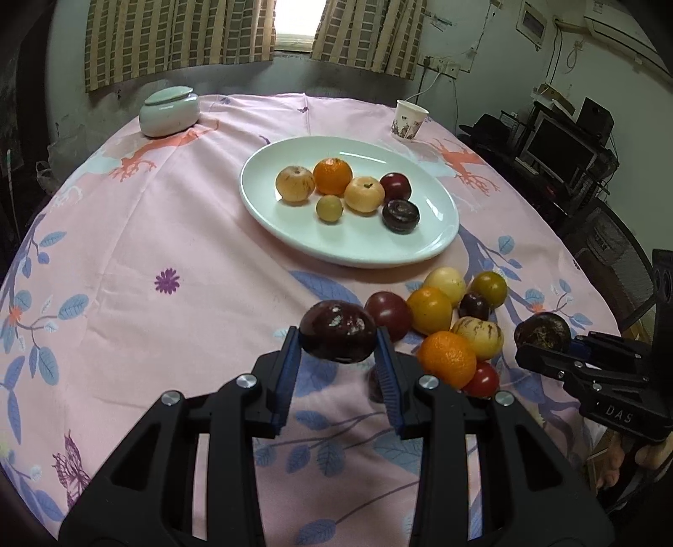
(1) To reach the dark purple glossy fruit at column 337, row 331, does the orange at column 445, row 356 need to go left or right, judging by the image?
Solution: Left
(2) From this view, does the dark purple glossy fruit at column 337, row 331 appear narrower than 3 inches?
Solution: Yep
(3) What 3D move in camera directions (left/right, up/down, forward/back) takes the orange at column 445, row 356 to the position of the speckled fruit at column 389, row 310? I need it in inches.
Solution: 1.3 inches to the left, 1.1 inches up, 1.0 inches forward
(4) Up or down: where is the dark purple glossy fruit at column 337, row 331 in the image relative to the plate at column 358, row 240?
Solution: Down
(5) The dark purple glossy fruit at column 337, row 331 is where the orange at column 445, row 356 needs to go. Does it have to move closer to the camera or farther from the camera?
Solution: Closer
